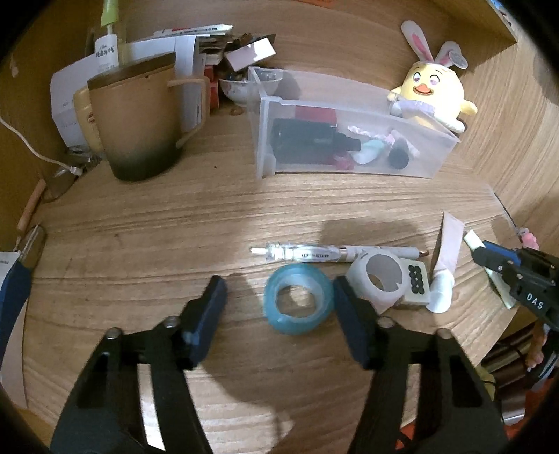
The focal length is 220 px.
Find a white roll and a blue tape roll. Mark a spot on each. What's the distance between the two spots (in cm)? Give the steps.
White roll: pixel (381, 264), depth ≈ 12.9 cm
Blue tape roll: pixel (303, 275), depth ≈ 11.9 cm
Gap across the image ≈ 5.3 cm
Depth gap = 12.9 − 11.9 = 1.0 cm
Total distance = √(gap across the image² + depth gap²) = √(5.3² + 1.0²) = 5.4 cm
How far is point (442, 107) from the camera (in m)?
0.276
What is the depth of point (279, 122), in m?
0.154
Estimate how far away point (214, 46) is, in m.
0.201
